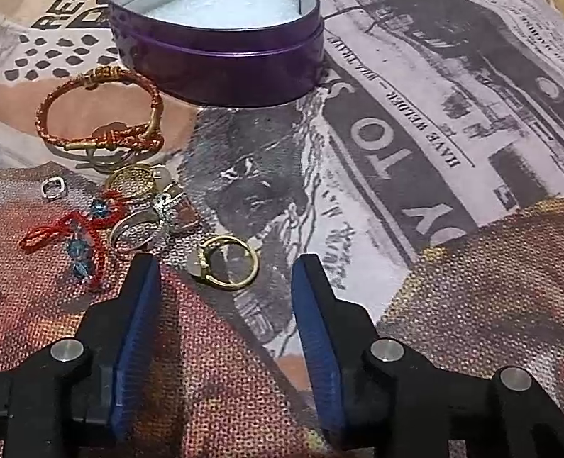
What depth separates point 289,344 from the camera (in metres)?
0.120

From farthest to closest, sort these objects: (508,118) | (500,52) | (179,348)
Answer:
(500,52), (508,118), (179,348)

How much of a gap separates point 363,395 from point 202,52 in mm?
131

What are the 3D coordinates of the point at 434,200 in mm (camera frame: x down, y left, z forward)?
(-8, -51, 141)

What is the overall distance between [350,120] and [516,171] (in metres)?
0.067

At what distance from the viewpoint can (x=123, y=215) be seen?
145mm

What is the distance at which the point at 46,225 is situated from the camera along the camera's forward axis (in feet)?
0.454

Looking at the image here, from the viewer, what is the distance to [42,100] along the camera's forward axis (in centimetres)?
17.7

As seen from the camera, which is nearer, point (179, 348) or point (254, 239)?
point (179, 348)

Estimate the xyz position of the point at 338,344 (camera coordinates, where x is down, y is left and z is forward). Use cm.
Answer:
(2.4, -1.2, 8.8)

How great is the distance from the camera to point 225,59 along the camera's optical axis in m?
0.153

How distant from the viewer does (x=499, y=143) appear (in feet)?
0.503

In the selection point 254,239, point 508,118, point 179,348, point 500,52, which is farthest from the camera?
point 500,52

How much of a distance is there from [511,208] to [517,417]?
0.090 m

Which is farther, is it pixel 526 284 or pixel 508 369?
pixel 526 284

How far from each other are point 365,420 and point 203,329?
0.063 metres

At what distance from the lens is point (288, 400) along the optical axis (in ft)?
0.358

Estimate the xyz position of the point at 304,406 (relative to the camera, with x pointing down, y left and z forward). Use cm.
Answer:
(4.6, -0.7, 10.8)

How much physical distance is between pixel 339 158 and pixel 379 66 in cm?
6.0

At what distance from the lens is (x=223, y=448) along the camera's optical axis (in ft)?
0.331

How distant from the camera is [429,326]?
11.9cm
